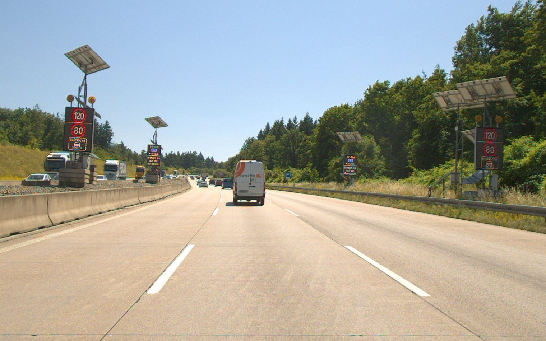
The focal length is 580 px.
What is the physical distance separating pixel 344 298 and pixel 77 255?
256 inches

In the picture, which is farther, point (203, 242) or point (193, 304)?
point (203, 242)

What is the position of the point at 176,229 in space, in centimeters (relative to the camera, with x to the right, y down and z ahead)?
(-305, 177, 1829)

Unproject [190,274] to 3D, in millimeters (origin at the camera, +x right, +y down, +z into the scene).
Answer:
(-1361, 1642, 9558)

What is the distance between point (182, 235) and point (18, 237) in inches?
171

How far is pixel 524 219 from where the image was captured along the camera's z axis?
807 inches

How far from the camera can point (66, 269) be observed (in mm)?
9939

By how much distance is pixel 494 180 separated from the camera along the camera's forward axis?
29.2 metres

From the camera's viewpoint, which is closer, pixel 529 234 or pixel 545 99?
pixel 529 234

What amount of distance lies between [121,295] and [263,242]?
282 inches

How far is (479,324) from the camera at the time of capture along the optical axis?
20.6 ft

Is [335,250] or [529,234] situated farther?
[529,234]

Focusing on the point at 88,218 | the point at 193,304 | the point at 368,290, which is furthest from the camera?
the point at 88,218

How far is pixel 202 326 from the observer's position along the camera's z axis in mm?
6103

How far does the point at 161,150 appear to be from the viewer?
59035 mm

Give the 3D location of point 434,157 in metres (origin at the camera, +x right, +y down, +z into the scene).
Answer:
(20.72, -1.66, 74.85)

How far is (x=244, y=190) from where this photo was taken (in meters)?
34.3

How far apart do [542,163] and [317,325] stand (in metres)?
27.1

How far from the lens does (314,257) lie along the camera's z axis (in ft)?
38.8

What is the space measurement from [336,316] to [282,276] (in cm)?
273

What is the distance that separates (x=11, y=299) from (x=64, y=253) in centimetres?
496

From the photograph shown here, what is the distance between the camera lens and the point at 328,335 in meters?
5.87

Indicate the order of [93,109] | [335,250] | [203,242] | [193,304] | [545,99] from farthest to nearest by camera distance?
[545,99] > [93,109] > [203,242] > [335,250] > [193,304]
